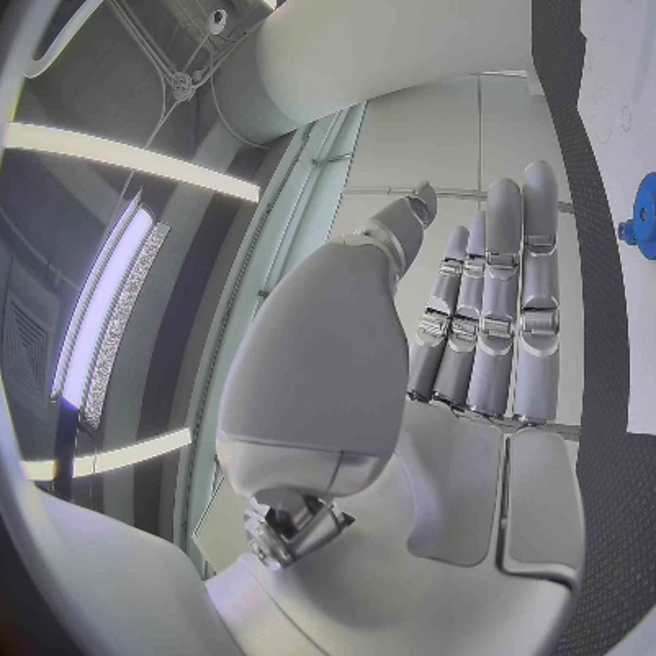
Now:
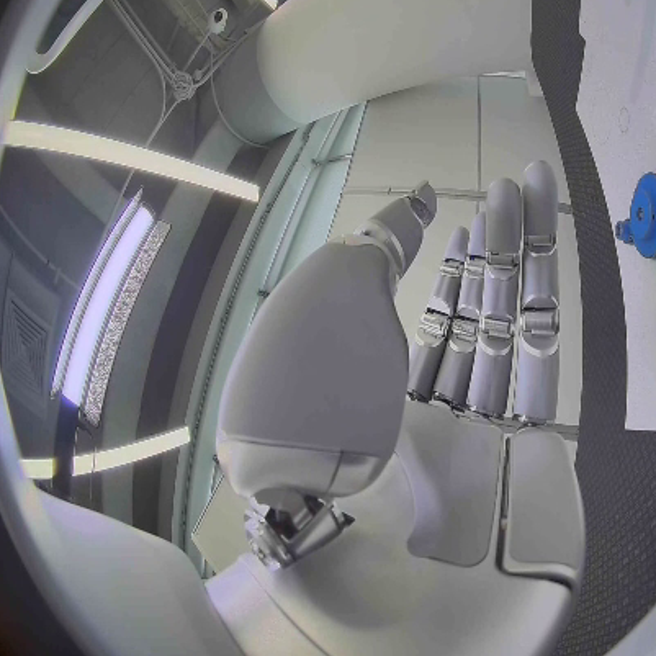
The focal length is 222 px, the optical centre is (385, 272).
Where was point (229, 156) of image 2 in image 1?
[229, 156]
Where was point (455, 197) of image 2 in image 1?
[455, 197]
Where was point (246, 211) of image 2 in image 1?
[246, 212]
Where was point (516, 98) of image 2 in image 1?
[516, 98]
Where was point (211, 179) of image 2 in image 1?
[210, 179]
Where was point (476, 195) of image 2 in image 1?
[477, 195]
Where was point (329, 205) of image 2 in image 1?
[329, 205]
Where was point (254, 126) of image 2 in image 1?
[254, 127]
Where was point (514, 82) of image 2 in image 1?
[514, 81]
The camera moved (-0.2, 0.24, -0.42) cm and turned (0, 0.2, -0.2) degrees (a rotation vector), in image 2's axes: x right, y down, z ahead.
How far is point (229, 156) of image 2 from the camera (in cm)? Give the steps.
In image 1: (229, 156)
Lens distortion: too large to triangulate
Depth by eye ≈ 156.9 cm
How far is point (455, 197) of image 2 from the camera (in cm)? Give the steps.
In image 1: (455, 197)
Lens distortion: too large to triangulate
Depth by eye ≈ 115.4 cm
